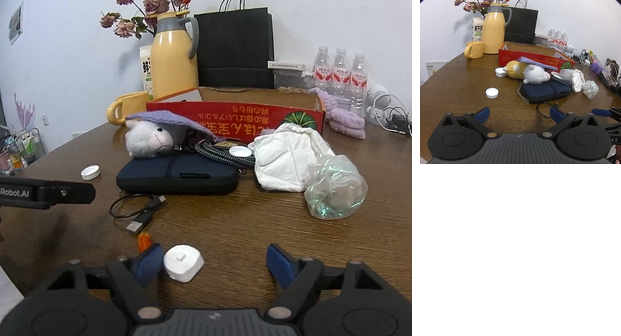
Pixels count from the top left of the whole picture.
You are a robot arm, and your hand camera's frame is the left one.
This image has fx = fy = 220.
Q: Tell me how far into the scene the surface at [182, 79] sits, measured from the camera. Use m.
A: 0.587m.
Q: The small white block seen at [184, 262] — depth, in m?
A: 0.149m.
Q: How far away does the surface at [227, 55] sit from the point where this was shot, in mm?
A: 642mm.
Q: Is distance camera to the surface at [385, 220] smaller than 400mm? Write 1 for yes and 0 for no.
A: 1
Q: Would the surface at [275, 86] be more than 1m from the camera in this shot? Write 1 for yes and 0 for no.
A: 0
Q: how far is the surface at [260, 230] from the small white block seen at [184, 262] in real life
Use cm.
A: 7.5cm.
